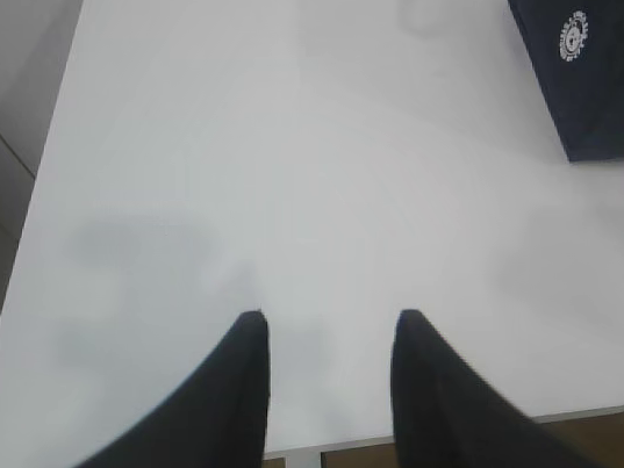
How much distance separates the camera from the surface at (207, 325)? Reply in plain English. Seen from the camera, the surface at (207, 325) lies at a depth of 391 millimetres.
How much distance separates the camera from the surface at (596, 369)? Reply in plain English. Seen from the camera, the surface at (596, 369) lies at a depth of 341 millimetres.
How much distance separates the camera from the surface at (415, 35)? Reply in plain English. Seen from the camera, the surface at (415, 35) lies at a depth of 529 millimetres.
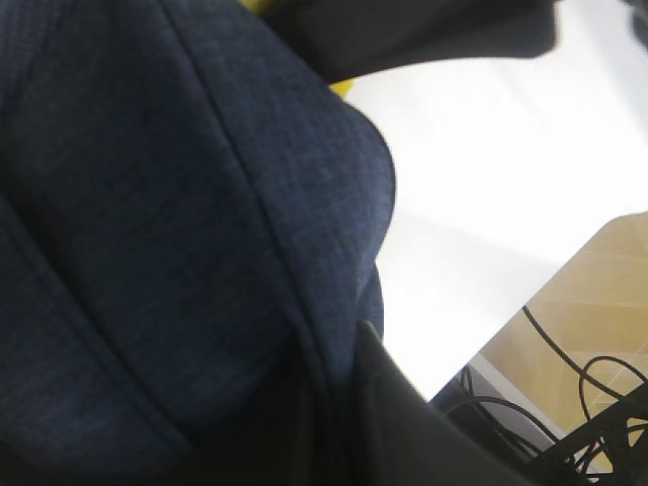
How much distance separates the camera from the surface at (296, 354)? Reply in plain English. Seen from the camera, the surface at (296, 354) lies at a depth of 90 millimetres.
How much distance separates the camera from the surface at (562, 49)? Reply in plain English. Seen from the camera, the surface at (562, 49) lies at a depth of 403 millimetres.
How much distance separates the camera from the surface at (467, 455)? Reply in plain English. Seen from the camera, the surface at (467, 455) lies at a depth of 69 millimetres.
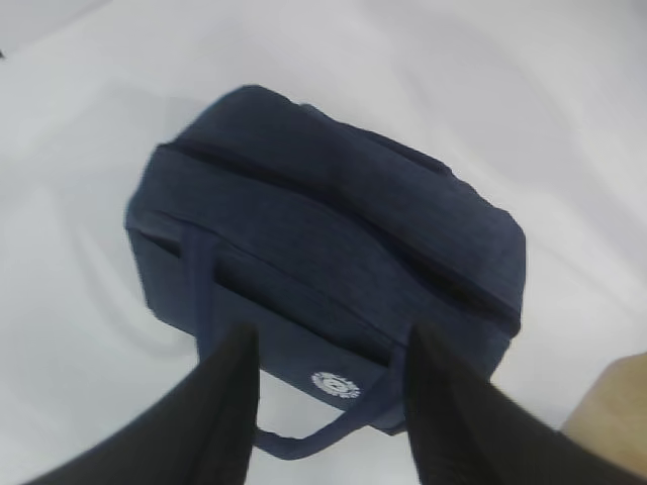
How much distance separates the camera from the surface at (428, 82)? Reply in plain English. Seen from the camera, the surface at (428, 82) lies at a depth of 548 millimetres.
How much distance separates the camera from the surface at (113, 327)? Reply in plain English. Seen from the camera, the surface at (113, 327) lies at a depth of 408 millimetres.
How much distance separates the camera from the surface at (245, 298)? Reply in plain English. Seen from the camera, the surface at (245, 298) lies at a depth of 286 millimetres.
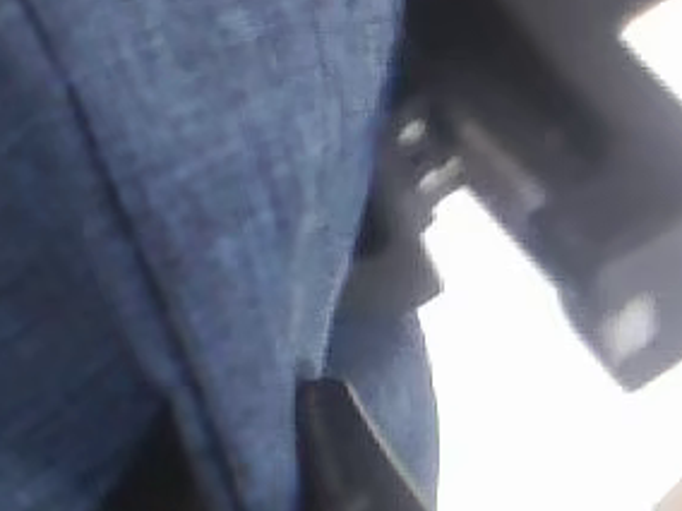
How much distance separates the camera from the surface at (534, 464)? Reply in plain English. Seen from the camera, the surface at (534, 464) lies at a depth of 385 millimetres.
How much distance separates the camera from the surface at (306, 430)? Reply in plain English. Seen from the camera, the surface at (306, 430) lies at a depth of 104 millimetres.
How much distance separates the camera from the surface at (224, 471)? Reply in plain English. Seen from the camera, the surface at (224, 471) lies at a depth of 87 millimetres.
